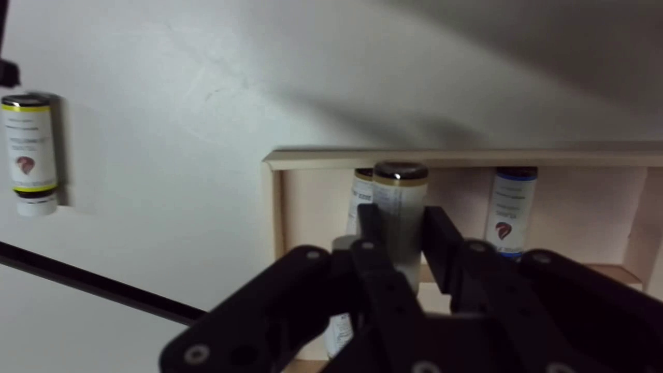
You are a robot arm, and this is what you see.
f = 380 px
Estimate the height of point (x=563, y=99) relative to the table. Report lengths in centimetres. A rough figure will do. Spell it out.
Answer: Zero centimetres
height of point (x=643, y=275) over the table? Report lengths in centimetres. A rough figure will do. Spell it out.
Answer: Two centimetres
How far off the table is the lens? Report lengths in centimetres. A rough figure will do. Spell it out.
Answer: Twenty-five centimetres
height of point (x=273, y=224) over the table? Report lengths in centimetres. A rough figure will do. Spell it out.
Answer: Three centimetres
